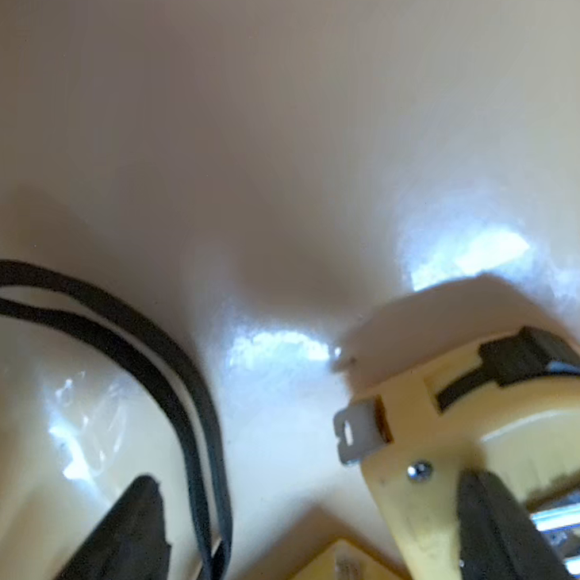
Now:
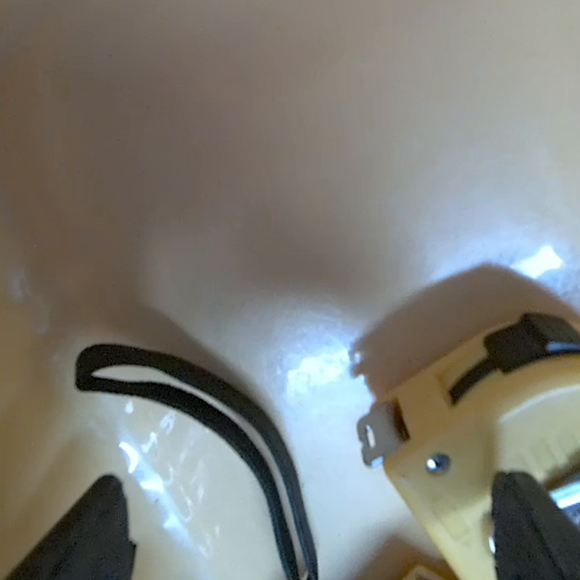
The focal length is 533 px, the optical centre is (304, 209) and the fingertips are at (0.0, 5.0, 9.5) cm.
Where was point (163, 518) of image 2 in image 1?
[64, 465]
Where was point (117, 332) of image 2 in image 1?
[29, 251]
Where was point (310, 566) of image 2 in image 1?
[224, 530]
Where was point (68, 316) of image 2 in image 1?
out of view
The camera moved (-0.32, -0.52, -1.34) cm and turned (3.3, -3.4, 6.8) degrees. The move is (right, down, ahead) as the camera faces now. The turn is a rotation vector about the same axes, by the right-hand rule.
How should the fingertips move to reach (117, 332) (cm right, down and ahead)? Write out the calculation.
Match in image 1: (29, 251)
Lens distortion: small
With the camera's turn undone = (29, 251) rotated by (-3.3, 3.4, -6.8) degrees = (74, 310)
Parallax in x = 74 − 117 = -43 px
Pixels from centre = 74 − 304 = -230 px
Depth = (focal length × move right − pixels from centre × move ahead) ÷ parallax = (533 × (-0.32) − (-230) × (-1.34)) ÷ (-43) = (-170.56 − 308.2) ÷ (-43) = -478.76 ÷ (-43) = 11.1 cm
Right of the camera ≈ -3.9 cm
Down from the camera ≈ 2.4 cm
Offset = (right, down, depth) − fingertips = (-3.9, 2.4, 11.1) − (0.0, 5.0, 9.5) = (-3.9, -2.6, 1.6) cm
Between the fingers? no
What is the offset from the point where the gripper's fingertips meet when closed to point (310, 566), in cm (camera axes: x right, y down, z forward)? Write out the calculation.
Match in image 1: (224, 530)
Lens distortion: small, but non-square pixels can throw off triangulation
Depth by eye ≈ 13.2 cm
Right of the camera ≈ 0.2 cm
Down from the camera ≈ 8.3 cm
Offset = (right, down, depth) − fingertips = (0.2, 8.3, 13.2) − (0.0, 5.0, 9.5) = (0.2, 3.3, 3.7) cm
Between the fingers? no
